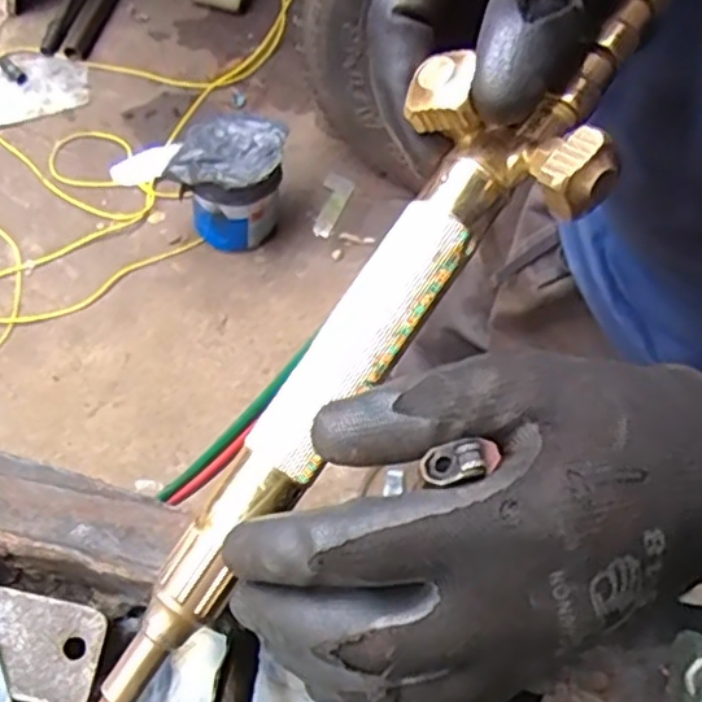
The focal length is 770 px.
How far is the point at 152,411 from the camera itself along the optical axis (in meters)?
1.35

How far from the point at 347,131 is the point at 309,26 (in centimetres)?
22.7

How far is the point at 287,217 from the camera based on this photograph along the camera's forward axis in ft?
5.37

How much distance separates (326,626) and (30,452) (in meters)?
1.17

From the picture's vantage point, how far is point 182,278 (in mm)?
1511

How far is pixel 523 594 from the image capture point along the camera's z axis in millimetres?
217

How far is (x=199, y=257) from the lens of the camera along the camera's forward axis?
1543 millimetres

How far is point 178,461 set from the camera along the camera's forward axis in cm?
131.0

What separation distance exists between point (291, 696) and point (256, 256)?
1307mm

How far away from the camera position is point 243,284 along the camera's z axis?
152.6 centimetres

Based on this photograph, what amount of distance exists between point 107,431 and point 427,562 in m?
1.19

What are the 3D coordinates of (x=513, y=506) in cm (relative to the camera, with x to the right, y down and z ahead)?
(4.3, 4.3, 21.6)

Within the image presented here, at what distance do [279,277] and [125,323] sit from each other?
322 millimetres

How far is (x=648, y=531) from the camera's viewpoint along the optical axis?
22.8cm

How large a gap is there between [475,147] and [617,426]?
102 millimetres

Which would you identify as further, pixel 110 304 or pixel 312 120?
pixel 312 120

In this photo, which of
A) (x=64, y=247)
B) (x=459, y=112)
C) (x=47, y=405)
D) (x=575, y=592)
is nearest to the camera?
(x=575, y=592)

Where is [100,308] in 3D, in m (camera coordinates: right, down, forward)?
(-0.486, -0.083, 1.441)

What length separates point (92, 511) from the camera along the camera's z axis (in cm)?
28.6

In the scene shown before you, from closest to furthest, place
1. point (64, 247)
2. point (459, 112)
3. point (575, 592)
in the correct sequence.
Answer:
point (575, 592)
point (459, 112)
point (64, 247)

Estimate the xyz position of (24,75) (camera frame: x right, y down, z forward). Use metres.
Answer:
(-0.756, -0.636, 1.719)
